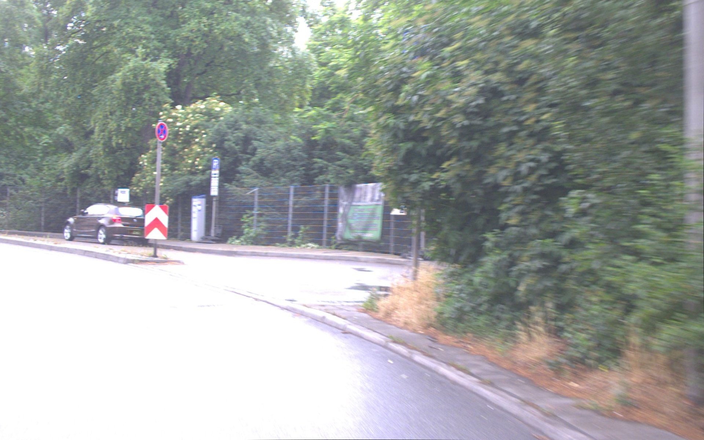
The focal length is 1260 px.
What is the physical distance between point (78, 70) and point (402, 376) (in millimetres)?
43678

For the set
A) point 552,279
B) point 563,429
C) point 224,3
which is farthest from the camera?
point 224,3

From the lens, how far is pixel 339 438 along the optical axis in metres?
8.07

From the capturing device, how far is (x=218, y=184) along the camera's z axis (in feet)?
147

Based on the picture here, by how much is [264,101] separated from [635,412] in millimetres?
48711

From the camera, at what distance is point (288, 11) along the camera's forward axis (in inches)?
2108

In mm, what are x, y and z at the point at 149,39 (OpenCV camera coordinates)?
(-7677, -6704, 48201)

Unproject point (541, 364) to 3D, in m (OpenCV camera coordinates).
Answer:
(1.59, 1.23, 10.43)

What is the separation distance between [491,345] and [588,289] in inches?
48.0

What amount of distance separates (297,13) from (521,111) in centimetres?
4228

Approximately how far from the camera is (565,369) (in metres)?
9.82

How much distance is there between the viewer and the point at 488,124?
1161 centimetres

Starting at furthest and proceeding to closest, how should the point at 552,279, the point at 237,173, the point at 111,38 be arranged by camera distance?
the point at 111,38, the point at 237,173, the point at 552,279

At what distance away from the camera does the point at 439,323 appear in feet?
43.6

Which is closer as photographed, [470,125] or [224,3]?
[470,125]

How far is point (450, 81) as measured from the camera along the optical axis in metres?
12.2

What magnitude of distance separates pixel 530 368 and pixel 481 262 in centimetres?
354

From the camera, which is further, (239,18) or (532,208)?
(239,18)

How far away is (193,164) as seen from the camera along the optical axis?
1821 inches

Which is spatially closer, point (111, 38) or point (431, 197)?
point (431, 197)

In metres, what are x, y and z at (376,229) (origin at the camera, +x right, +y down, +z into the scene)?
(0.74, 0.37, 34.31)

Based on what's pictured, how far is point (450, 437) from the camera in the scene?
805cm

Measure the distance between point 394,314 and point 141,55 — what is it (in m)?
34.9
